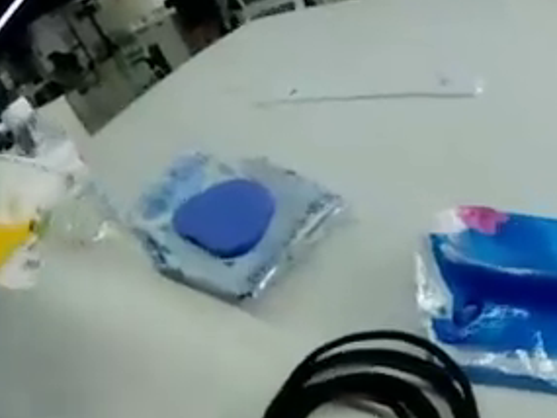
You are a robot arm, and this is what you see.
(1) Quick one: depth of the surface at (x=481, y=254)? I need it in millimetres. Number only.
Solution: 194
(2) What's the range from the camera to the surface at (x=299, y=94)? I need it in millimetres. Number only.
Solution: 518
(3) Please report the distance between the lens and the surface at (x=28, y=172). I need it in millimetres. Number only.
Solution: 212
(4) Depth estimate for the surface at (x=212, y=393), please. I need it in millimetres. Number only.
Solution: 220
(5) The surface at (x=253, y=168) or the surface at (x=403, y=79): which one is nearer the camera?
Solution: surface at (x=253, y=168)
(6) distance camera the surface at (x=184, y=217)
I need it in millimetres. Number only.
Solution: 362
